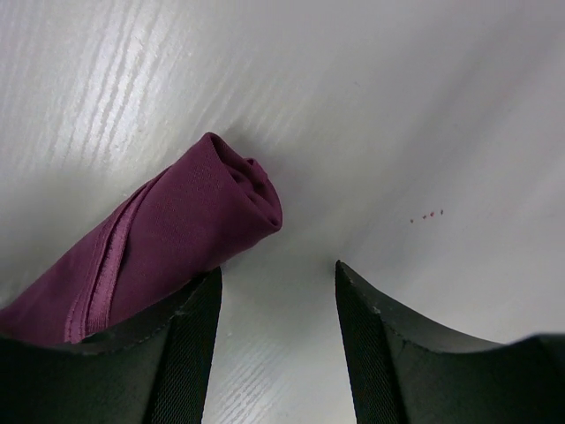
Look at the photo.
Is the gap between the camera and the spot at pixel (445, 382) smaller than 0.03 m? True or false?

False

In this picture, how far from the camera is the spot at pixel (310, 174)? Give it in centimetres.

13.2 cm

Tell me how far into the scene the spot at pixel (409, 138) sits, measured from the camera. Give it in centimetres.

12.6 cm

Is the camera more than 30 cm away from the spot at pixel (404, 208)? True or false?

False

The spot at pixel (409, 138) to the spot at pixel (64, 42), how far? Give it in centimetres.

12.4 cm

